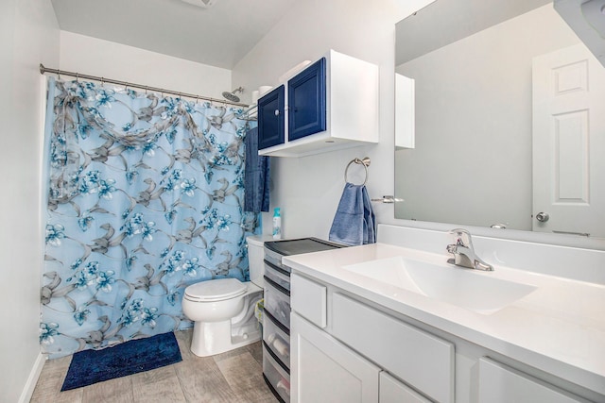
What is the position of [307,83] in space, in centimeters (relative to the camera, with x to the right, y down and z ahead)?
(3, -59, 140)

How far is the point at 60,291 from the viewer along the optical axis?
6.22ft

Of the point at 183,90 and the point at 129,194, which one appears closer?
the point at 129,194

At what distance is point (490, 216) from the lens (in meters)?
1.03

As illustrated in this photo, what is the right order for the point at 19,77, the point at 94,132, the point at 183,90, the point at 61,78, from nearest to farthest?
the point at 19,77 < the point at 94,132 < the point at 61,78 < the point at 183,90

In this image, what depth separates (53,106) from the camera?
186 cm

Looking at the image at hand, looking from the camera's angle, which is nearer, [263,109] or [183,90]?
[263,109]

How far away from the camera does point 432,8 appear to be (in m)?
1.21

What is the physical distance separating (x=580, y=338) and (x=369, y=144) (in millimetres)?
1098

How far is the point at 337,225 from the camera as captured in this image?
4.78 ft

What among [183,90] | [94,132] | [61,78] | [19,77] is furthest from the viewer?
[183,90]

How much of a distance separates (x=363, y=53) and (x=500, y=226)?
3.56 ft

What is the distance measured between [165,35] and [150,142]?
1052 mm

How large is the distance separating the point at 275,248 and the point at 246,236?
3.65 ft

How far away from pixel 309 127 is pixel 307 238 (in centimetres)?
71

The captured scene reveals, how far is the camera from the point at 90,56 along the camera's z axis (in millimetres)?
2496

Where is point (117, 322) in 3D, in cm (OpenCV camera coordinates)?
(-136, 89, 207)

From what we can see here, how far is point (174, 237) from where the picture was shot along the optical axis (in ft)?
7.31

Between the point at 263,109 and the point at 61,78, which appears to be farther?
the point at 61,78

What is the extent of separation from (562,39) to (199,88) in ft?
9.76

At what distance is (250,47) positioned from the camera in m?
2.66

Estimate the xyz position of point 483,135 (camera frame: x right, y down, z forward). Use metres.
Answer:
(0.68, -0.25, 1.05)

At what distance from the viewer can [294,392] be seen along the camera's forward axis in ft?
3.85
